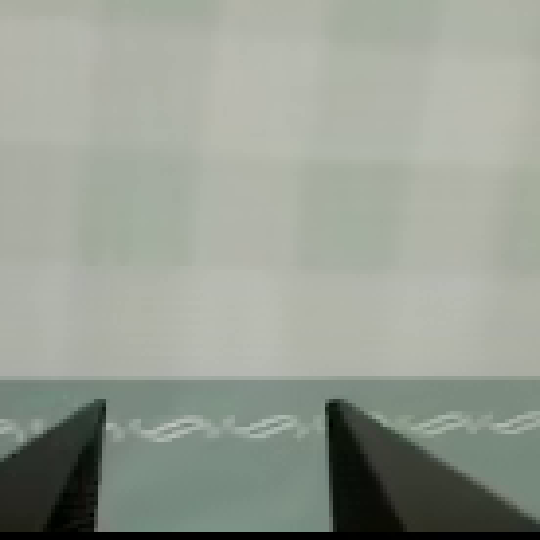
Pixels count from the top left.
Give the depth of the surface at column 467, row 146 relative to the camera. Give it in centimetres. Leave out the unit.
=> 34.5
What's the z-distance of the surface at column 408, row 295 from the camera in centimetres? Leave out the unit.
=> 35.3
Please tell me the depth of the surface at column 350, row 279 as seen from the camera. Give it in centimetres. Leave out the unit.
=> 34.6
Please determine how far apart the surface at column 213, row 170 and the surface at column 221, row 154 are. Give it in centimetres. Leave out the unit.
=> 0.6
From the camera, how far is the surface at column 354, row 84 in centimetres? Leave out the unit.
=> 32.8
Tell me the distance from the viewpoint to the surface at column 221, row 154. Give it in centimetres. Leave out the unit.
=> 32.2
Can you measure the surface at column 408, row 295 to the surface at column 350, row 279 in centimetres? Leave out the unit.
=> 2.5
